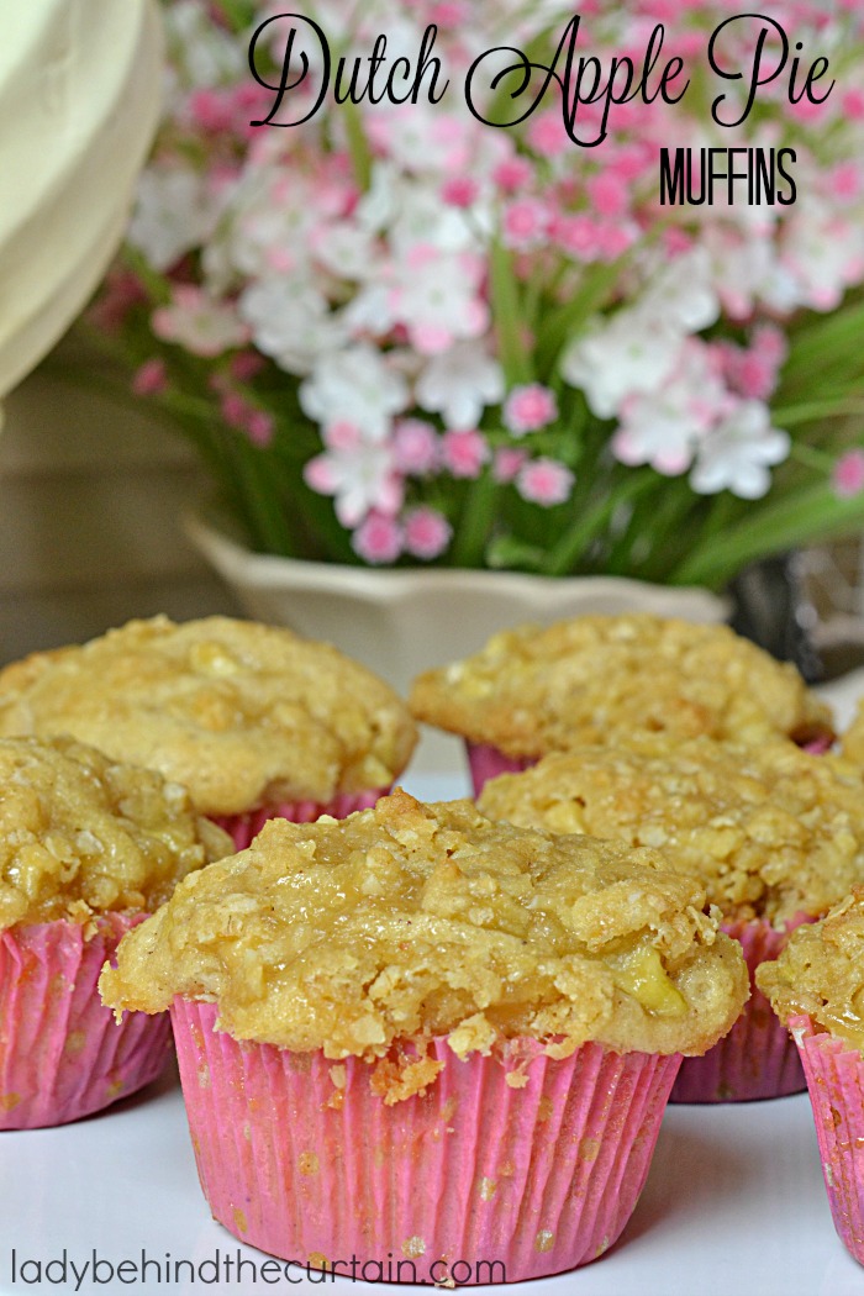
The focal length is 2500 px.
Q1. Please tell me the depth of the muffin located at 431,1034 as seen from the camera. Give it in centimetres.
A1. 34.0

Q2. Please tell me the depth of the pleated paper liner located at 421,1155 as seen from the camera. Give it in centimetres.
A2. 34.7

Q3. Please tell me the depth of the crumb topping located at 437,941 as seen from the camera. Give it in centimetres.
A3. 34.2

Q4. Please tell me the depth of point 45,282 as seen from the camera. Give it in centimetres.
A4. 45.1

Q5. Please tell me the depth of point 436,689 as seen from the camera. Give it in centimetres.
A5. 48.7

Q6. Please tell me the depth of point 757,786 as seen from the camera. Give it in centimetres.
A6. 41.3

